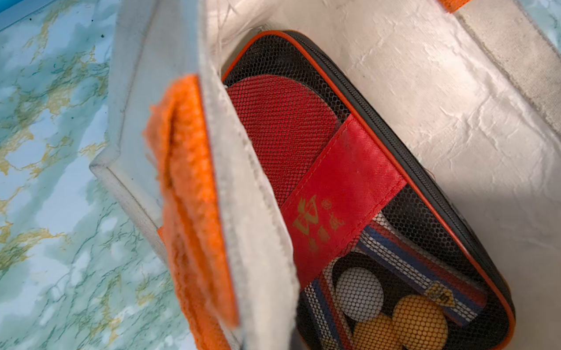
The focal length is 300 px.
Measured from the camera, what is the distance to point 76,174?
292 mm

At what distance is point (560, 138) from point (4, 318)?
461 mm

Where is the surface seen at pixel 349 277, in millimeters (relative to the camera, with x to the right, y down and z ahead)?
(59, 82, 270)

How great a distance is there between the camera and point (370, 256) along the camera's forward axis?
25.3cm

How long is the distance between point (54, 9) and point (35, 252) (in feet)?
0.820

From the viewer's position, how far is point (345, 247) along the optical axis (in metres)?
0.251

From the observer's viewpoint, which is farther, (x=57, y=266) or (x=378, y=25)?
(x=57, y=266)

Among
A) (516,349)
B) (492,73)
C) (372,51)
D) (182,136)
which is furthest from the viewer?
(516,349)

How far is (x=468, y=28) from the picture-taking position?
173 millimetres

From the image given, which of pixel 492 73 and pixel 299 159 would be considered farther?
pixel 299 159

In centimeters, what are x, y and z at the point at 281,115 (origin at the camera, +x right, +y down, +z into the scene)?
(0.0, -4.7, 24.1)

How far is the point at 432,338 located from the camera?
25.3 cm

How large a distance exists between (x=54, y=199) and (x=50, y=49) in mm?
157

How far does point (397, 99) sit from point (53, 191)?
0.330 m

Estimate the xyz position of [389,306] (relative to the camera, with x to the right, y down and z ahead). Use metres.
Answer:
(0.091, 0.102, 0.265)

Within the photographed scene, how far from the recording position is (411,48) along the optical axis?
0.196m

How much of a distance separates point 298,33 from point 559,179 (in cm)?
19.5

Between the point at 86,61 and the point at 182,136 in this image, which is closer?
the point at 182,136

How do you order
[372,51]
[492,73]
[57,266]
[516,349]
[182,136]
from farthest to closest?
[57,266]
[516,349]
[372,51]
[492,73]
[182,136]

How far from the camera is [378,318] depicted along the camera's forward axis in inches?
10.66

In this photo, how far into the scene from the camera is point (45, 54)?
30.0 centimetres

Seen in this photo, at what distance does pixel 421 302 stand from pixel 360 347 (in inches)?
2.72

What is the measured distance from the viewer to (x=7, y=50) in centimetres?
29.5
